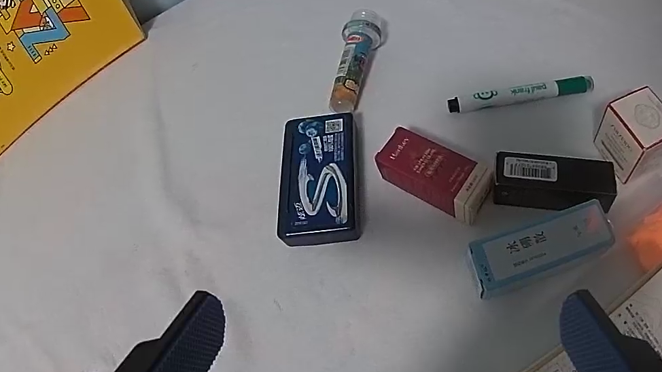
Prompt: teleop here, will the dark blue rectangular chewing-gum box fit between the pads at 0.1 metres open? (yes/no)
Response: Yes.

Prompt: I want to know how far the white barcode label @ 517,168 is from the camera. Use metres.
Response: The distance from the camera to the white barcode label @ 517,168 is 0.237 metres.

Prompt: How far into the scene is the dark blue rectangular chewing-gum box, counting from the camera, in metres?
Response: The depth at the dark blue rectangular chewing-gum box is 0.252 metres.

